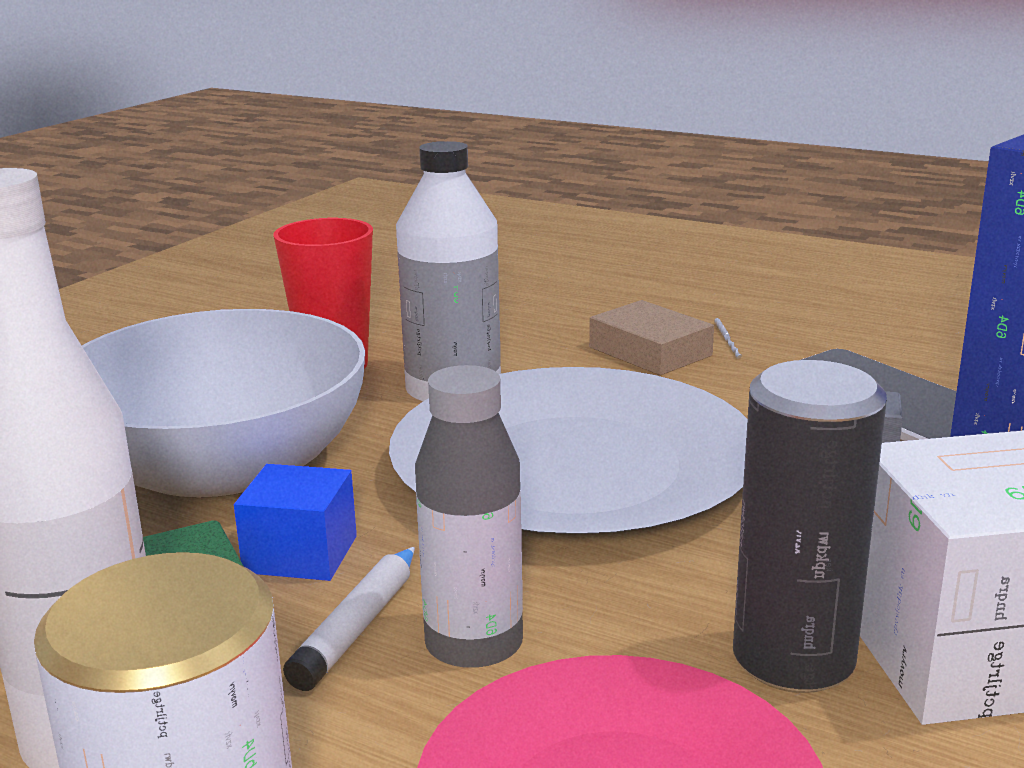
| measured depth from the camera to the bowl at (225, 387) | 30.4 in |
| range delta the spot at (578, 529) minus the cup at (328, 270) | -7.5 in |
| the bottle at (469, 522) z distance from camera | 20.0 in |
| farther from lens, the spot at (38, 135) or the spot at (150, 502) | the spot at (38, 135) |
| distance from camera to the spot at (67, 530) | 17.2 in |
